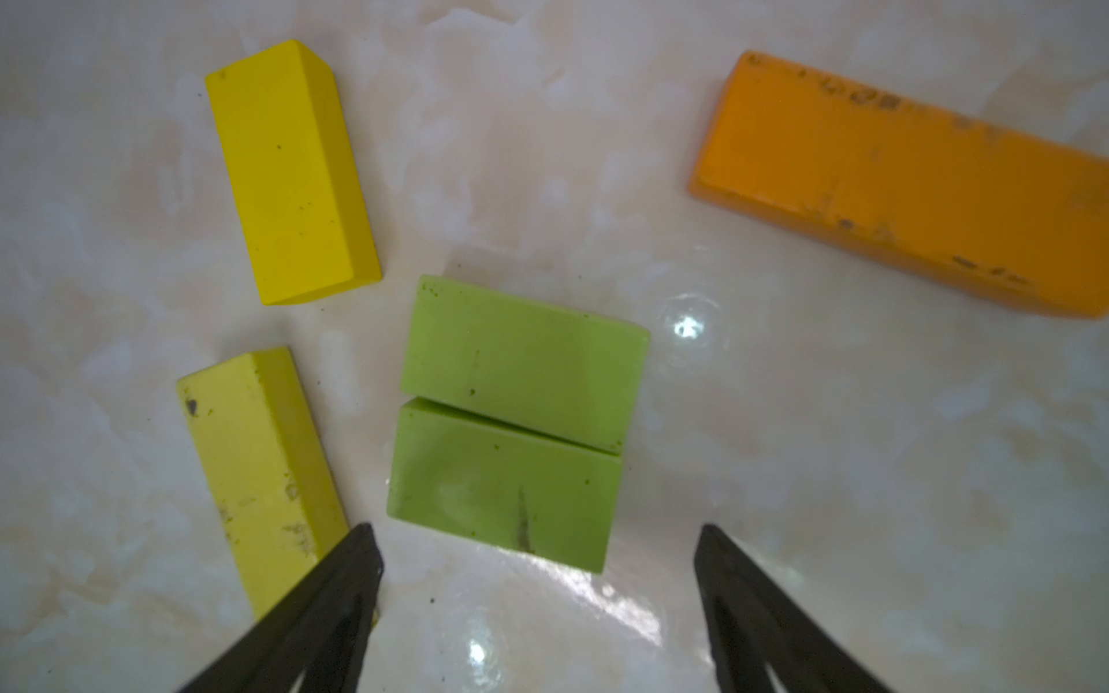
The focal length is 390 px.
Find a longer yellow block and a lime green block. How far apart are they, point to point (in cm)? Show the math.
Longer yellow block: at (244, 405), depth: about 11.2 cm
Lime green block: at (506, 487), depth: about 10.2 cm
Difference across the image: about 7.8 cm
Depth difference = 11.2 - 10.2 = 1.0 cm
Distance = sqrt(difference across the image^2 + depth difference^2) = sqrt(7.8^2 + 1.0^2) = 7.9 cm
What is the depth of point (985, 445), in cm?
9.7
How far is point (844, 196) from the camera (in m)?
0.086
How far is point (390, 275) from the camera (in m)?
0.117
